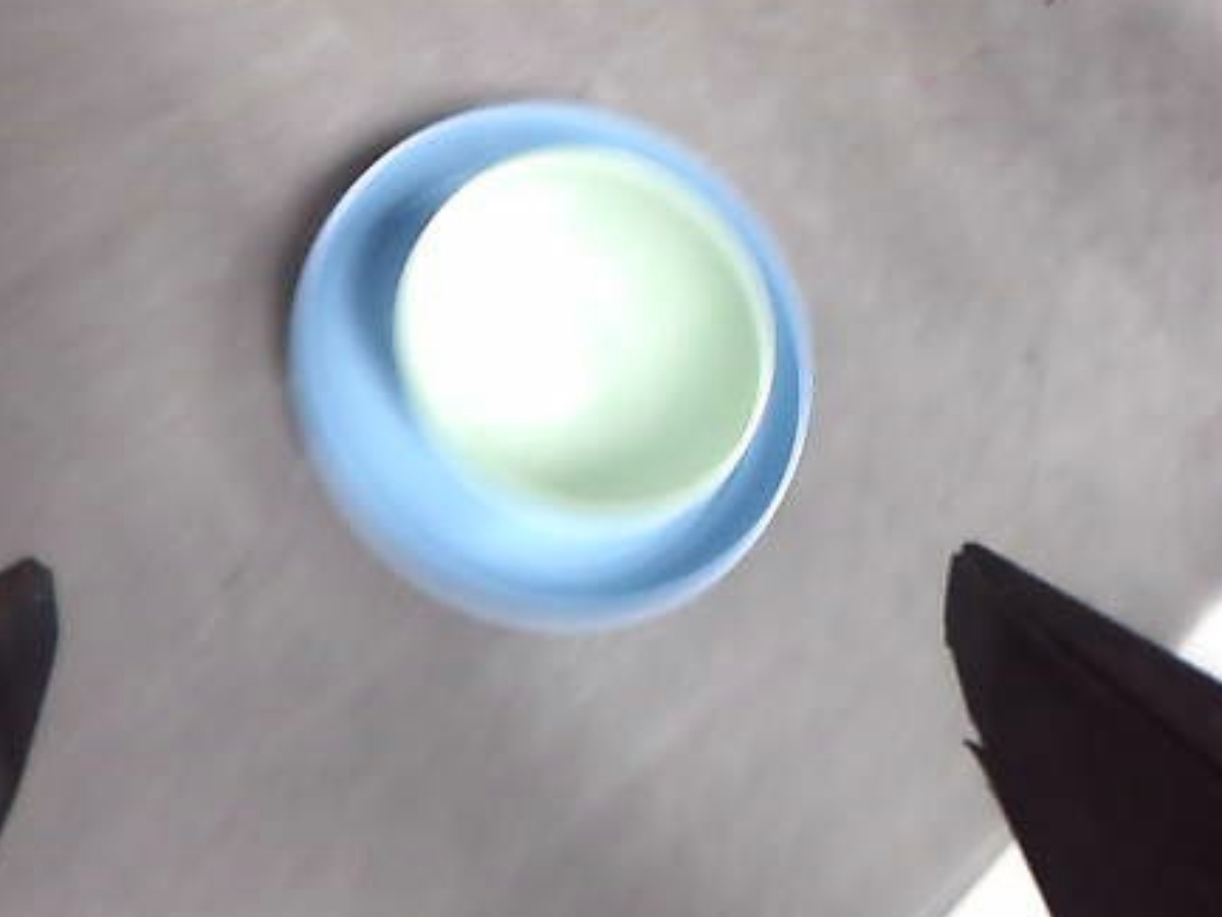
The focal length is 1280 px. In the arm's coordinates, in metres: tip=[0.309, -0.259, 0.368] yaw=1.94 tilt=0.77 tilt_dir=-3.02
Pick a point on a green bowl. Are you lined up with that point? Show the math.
Green bowl: pixel (582, 323)
Spot straight below the gripper: (284, 740)
Error right in the picture ≈ 0.108 m
Error up in the picture ≈ 0.154 m
Picture right, in the arm's axes = (cos(yaw), sin(yaw)) = (cos(1.94), sin(1.94)) = (-0.361, 0.933)
Picture up, in the arm's axes = (-sin(yaw), cos(yaw)) = (-0.933, -0.361)
Move = error right × picture right + error up × picture up = 0.108 × (-0.361, 0.933) + 0.154 × (-0.933, -0.361) = (-0.183, 0.045) m
New position = tip + move = (0.309, -0.259) + (-0.183, 0.045) = (0.126, -0.214) m
Distance to move = √((-0.183)² + 0.045²) = 0.188 m
Lined up (within 0.02 m)? 0.188 ≥ 0.02, so no
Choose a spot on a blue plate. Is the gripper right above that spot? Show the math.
Blue plate: pixel (520, 568)
Spot straight below the gripper: (284, 740)
Error right in the picture ≈ 0.081 m
Error up in the picture ≈ 0.058 m
Picture right, in the arm's axes = (cos(yaw), sin(yaw)) = (cos(1.94), sin(1.94)) = (-0.361, 0.933)
Picture up, in the arm's axes = (-sin(yaw), cos(yaw)) = (-0.933, -0.361)
Move = error right × picture right + error up × picture up = 0.081 × (-0.361, 0.933) + 0.058 × (-0.933, -0.361) = (-0.083, 0.055) m
New position = tip + move = (0.309, -0.259) + (-0.083, 0.055) = (0.226, -0.204) m
Distance to move = √((-0.083)² + 0.055²) = 0.100 m
Lined up (within 0.02 m)? 0.100 ≥ 0.02, so no
